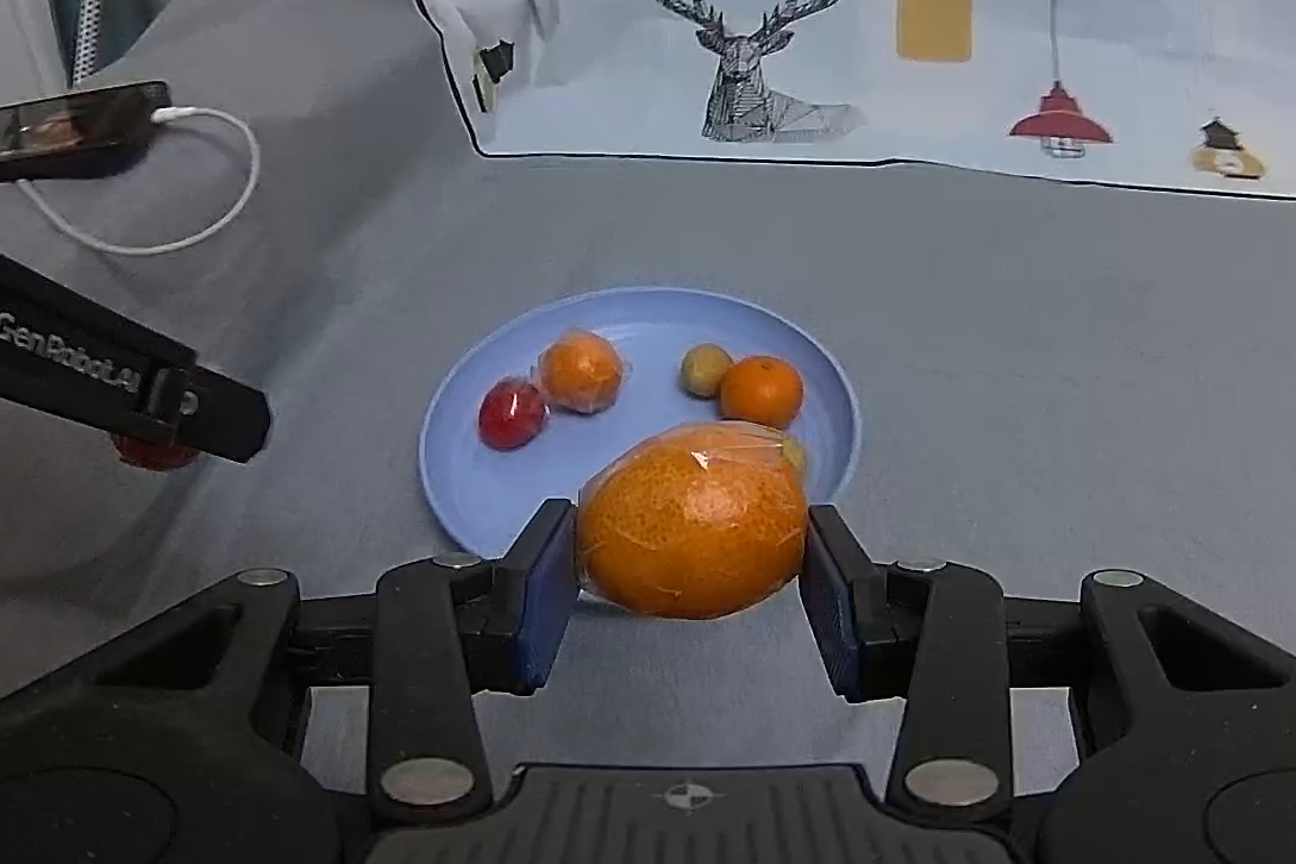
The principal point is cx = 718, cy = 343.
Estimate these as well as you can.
Input: x, y, z in millimeters of the phone relative to the camera (x forward, y left, z up)?
Output: (373, 301, 93)
